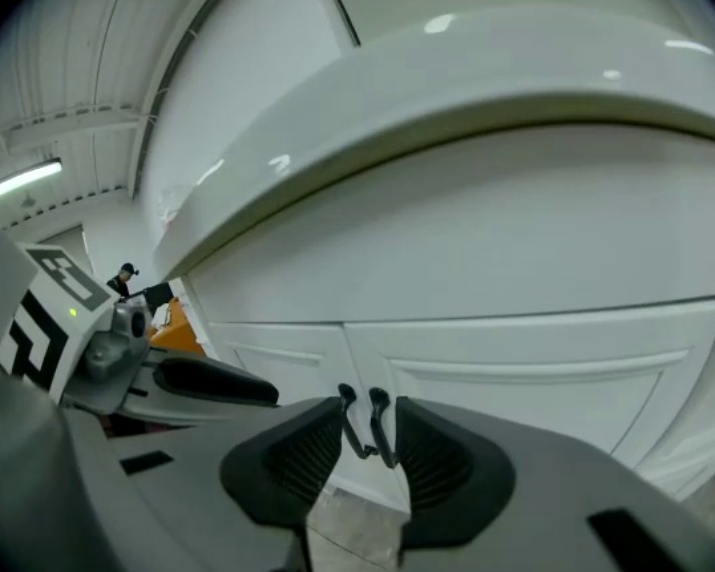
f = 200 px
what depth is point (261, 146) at 93 millimetres.
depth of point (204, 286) 252 millimetres.
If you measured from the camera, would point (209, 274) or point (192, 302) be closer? Point (209, 274).
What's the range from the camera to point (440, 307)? 103 millimetres.
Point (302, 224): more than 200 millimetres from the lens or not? No.
